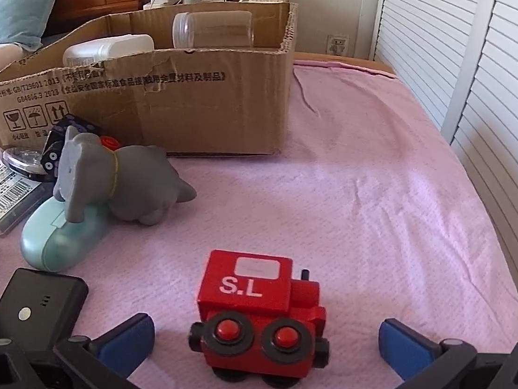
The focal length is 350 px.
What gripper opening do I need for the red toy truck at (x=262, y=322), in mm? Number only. 49
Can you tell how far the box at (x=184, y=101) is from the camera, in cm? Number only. 20.4
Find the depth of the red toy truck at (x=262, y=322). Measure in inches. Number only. 5.0
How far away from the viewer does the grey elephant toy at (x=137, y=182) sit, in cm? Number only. 17.4
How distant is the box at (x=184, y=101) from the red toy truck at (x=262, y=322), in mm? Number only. 148
